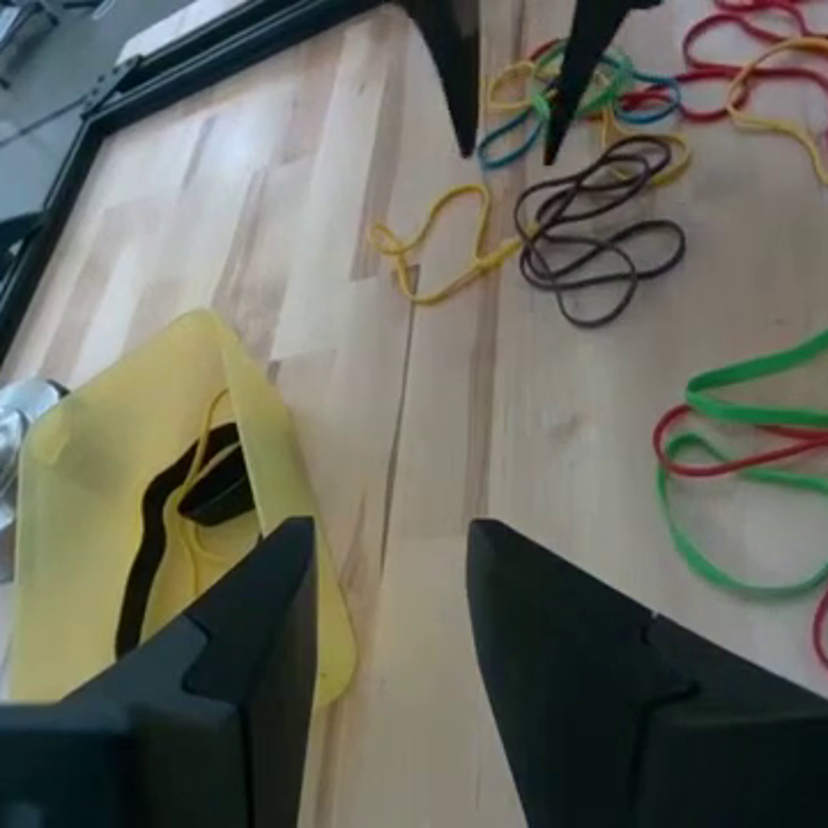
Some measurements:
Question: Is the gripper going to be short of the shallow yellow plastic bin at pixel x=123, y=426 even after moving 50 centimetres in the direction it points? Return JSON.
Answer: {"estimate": false}

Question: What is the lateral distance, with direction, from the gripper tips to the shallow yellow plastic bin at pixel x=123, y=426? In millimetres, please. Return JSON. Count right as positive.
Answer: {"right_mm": -119}

